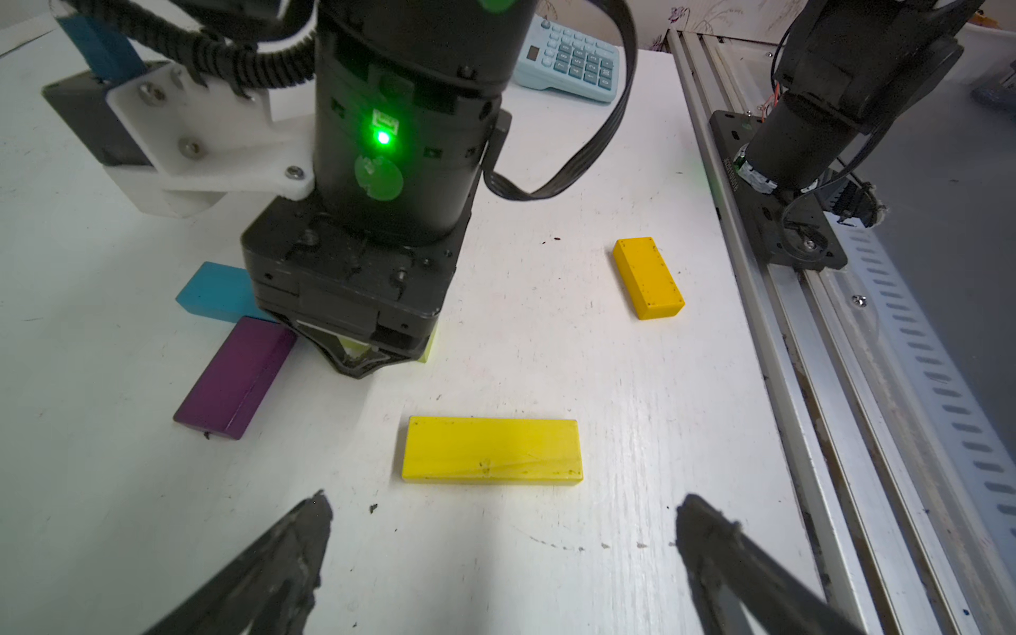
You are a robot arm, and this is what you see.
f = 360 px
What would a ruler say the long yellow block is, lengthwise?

90 mm

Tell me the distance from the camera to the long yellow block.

182 mm

